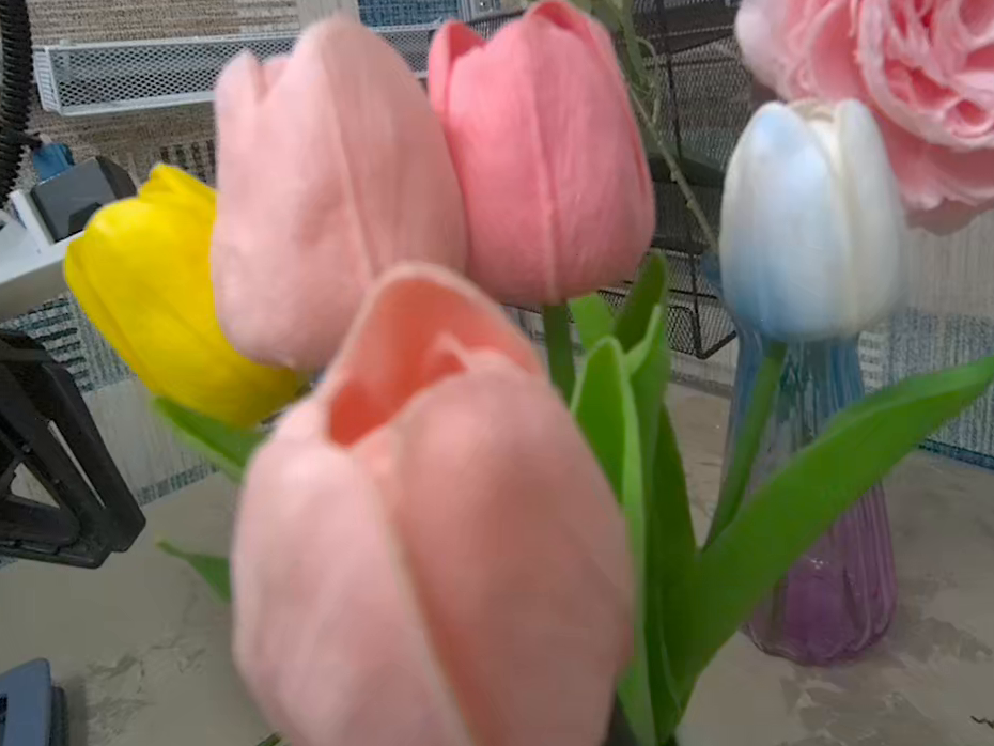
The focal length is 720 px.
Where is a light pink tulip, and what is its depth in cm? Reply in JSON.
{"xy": [338, 179], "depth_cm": 9.1}
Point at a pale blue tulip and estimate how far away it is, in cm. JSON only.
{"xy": [808, 210], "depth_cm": 12.8}
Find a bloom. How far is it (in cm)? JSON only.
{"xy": [138, 276], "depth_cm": 11.5}
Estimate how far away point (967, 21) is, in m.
0.14
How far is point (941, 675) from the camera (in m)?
0.41
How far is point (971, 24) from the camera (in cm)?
13.7
